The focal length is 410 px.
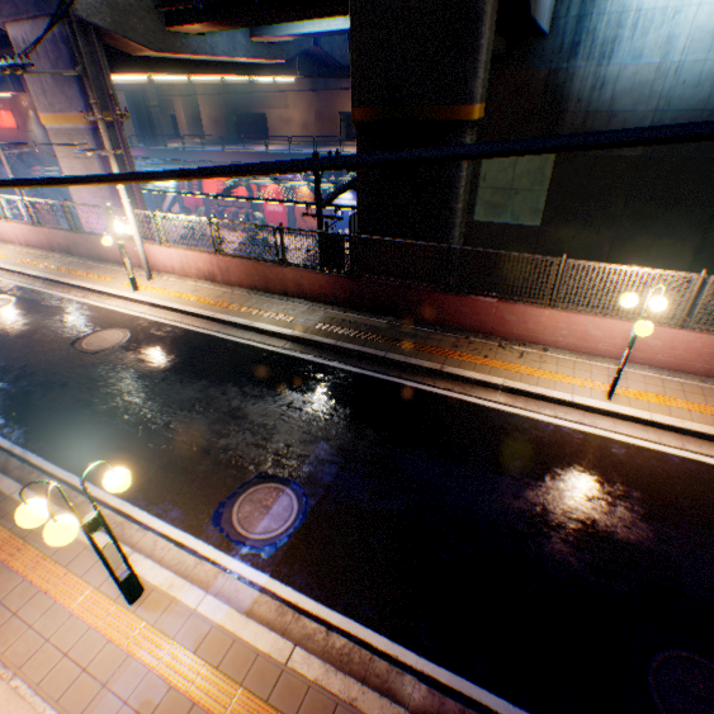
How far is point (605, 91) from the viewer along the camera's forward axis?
51.7ft

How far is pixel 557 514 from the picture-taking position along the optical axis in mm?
6501

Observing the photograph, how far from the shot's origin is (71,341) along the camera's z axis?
1126 centimetres

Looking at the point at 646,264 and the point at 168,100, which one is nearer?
the point at 646,264

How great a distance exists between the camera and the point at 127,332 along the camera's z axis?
1164 centimetres

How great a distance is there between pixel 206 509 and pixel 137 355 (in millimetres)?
5780

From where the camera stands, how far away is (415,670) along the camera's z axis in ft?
15.6

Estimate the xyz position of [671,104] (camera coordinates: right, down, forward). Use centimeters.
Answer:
(1149, -925, 1521)

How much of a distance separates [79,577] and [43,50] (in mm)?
17945

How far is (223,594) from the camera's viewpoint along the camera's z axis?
546cm

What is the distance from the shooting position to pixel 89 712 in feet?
14.0

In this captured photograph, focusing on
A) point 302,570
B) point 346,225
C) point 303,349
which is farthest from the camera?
point 346,225

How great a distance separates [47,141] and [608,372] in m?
54.3

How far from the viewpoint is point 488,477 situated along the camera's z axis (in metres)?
7.12

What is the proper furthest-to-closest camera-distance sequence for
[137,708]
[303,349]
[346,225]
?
[346,225] → [303,349] → [137,708]

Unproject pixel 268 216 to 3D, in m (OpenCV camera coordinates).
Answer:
(-8.67, -13.69, 39.13)

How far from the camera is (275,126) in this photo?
56.0 metres

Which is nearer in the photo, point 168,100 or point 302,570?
point 302,570

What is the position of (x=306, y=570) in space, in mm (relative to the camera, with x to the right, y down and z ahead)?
(-730, 3028, 5760)

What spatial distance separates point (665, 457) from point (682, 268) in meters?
14.2

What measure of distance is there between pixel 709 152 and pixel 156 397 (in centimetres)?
2056

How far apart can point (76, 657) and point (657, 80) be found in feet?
72.8

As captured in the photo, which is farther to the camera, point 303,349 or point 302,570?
point 303,349
